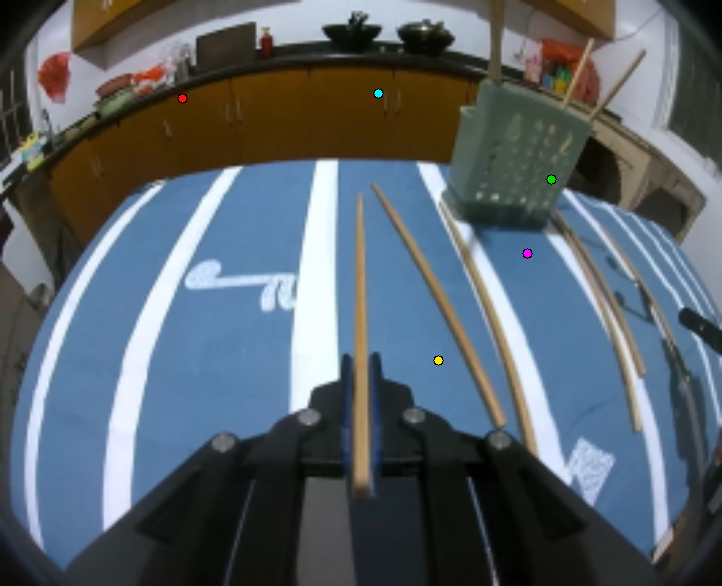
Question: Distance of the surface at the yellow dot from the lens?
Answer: 0.162 metres

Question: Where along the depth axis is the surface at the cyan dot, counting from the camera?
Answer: 1.043 metres

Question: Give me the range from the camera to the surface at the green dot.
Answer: 0.220 metres

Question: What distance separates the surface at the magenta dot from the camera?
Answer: 0.236 metres

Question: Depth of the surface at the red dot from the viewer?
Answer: 0.906 metres

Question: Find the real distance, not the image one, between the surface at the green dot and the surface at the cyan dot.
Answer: 1.164 metres

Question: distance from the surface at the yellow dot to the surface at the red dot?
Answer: 1.569 metres

